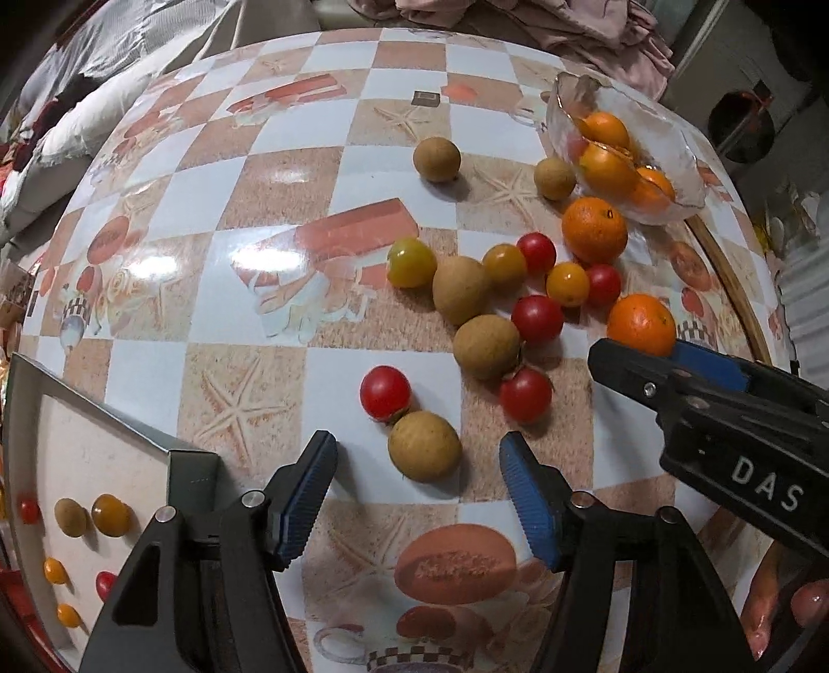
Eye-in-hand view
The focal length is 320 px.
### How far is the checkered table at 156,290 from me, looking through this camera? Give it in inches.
5.2 in

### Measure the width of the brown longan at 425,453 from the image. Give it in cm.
2.8 cm

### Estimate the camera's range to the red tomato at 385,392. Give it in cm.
11.4 cm

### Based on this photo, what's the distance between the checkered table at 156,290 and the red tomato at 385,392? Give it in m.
0.144 m

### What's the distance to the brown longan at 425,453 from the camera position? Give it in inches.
4.2 in

